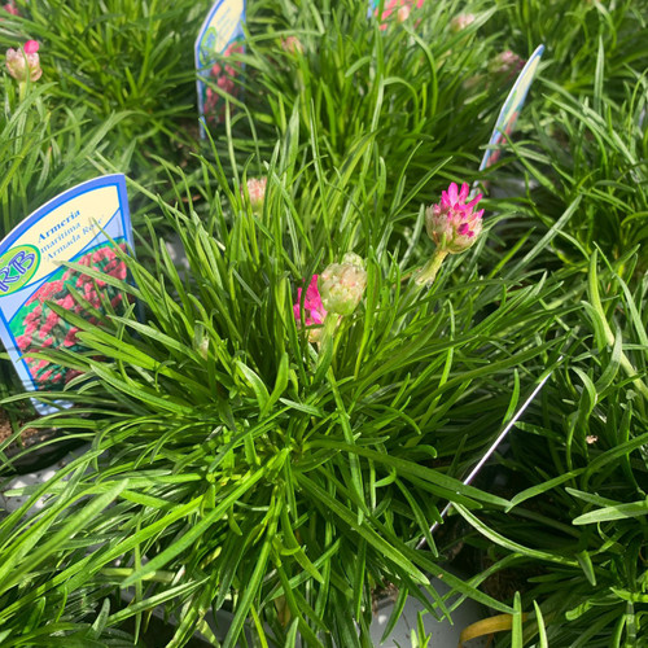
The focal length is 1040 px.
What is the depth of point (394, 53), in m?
0.508
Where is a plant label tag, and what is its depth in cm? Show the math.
Location: (511, 109)
Endpoints: (482, 170), (541, 46)
Size in pixels = sqrt((541 - 482)^2 + (170 - 46)^2) = 137 px
Physical size: about 5.9 cm
Depth = focal length * physical size / size in pixels = 1040 * 5.9 / 137 = 44.8 cm
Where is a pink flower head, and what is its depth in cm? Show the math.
Location: (454, 220)
Endpoints: (447, 252), (464, 183)
Size in pixels = sqrt((464 - 447)^2 + (252 - 183)^2) = 71 px
Physical size: about 2.4 cm
Depth = focal length * physical size / size in pixels = 1040 * 2.4 / 71 = 35.2 cm
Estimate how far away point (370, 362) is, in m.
0.379
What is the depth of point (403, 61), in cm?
50.8
